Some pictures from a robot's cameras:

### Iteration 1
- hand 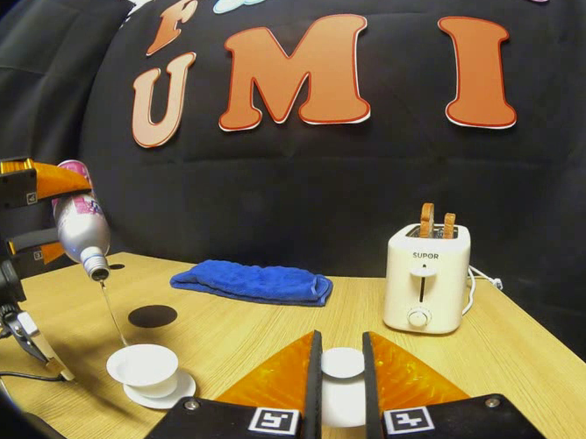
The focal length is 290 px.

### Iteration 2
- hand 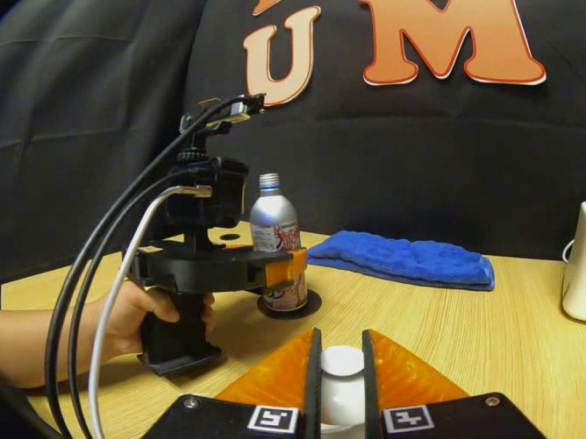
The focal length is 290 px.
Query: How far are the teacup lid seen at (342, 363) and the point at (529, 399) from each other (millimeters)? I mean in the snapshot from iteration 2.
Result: About 248 mm.
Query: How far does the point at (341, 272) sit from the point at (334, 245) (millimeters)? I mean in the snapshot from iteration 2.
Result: About 104 mm.
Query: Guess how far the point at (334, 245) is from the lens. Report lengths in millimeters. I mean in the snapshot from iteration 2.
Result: About 660 mm.
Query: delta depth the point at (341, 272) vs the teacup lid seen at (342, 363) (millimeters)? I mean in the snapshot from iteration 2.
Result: About 459 mm.
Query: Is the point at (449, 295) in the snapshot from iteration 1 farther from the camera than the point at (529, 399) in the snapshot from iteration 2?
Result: Yes.
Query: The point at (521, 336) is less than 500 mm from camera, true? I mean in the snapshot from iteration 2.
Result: Yes.
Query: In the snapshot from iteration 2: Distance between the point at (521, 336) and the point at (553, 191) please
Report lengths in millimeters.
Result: About 346 mm.
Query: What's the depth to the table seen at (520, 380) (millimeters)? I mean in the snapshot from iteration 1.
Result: About 228 mm.
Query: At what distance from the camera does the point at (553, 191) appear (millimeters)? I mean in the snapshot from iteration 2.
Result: About 388 mm.
